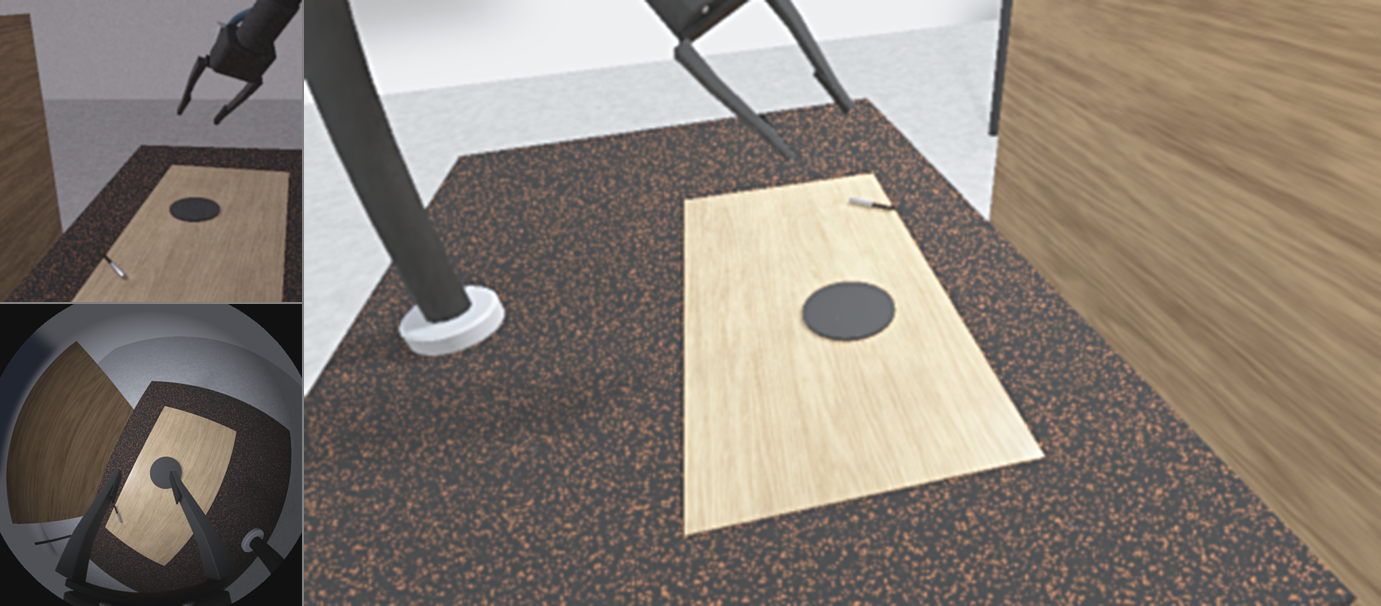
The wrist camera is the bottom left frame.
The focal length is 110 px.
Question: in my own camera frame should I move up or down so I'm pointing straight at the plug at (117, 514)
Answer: Down

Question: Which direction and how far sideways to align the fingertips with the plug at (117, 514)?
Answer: Left by 4.1in

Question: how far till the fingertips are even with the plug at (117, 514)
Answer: 3.6in

